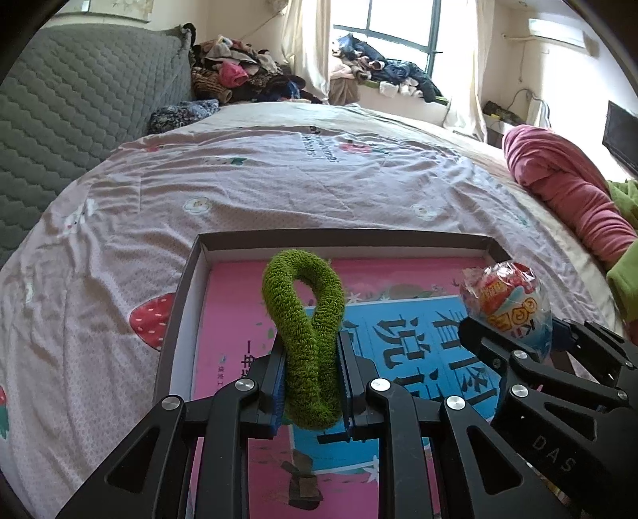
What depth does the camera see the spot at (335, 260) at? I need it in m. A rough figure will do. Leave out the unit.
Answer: 0.21
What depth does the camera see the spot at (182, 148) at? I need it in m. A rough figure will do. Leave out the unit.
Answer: 0.40
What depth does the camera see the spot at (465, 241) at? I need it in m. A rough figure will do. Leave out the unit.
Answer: 0.23
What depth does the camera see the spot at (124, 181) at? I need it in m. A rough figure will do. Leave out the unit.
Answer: 0.30
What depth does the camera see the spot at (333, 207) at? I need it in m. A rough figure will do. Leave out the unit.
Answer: 0.27
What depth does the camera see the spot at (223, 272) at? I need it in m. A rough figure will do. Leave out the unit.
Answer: 0.19
